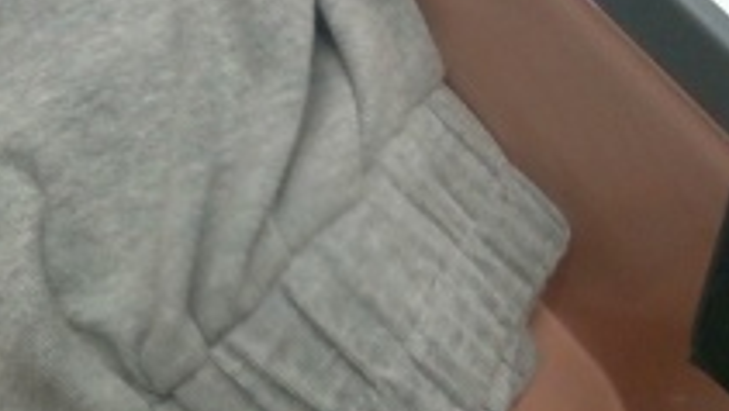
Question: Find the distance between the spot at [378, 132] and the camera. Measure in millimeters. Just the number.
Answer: 138

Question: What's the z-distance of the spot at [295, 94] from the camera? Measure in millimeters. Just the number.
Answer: 130

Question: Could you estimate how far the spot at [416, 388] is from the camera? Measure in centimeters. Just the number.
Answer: 12.4

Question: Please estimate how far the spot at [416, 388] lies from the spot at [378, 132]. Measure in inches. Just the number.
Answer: 1.8

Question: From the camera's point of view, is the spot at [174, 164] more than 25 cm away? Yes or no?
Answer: No.

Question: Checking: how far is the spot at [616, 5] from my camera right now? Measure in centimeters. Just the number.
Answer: 12.8

